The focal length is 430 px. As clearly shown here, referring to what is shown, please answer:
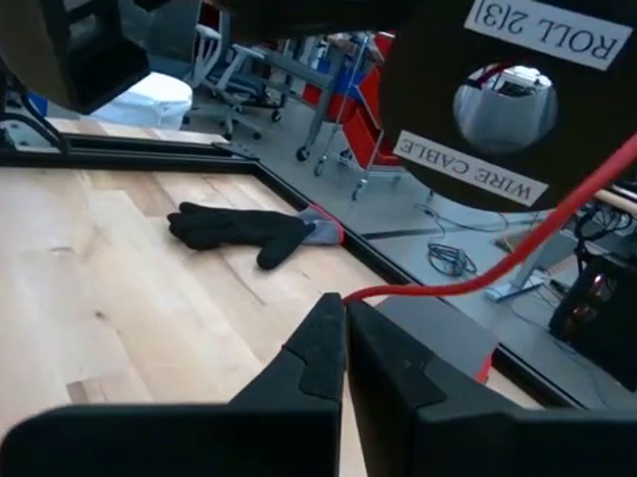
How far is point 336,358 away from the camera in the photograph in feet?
0.235

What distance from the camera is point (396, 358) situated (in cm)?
7.3

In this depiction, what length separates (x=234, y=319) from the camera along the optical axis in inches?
14.44

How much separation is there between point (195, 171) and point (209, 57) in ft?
9.404

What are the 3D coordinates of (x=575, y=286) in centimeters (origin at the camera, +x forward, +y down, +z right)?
(225.7, 25.1, 132.9)

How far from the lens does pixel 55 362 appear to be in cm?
27.1

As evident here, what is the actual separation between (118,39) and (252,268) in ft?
1.140

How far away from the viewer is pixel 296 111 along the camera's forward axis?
4.060 metres

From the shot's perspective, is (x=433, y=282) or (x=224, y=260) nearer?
(x=224, y=260)

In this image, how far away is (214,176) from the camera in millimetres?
634

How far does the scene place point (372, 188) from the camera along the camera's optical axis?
3.524 meters

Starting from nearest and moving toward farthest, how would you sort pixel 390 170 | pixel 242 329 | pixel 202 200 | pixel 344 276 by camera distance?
pixel 242 329, pixel 344 276, pixel 202 200, pixel 390 170

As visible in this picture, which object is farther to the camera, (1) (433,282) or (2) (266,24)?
(1) (433,282)

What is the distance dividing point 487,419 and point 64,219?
457 mm

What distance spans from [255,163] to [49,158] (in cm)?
29.7

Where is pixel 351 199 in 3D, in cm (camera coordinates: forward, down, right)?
(312.6, -28.3, 23.1)

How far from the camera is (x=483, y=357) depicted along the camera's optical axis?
0.347 meters
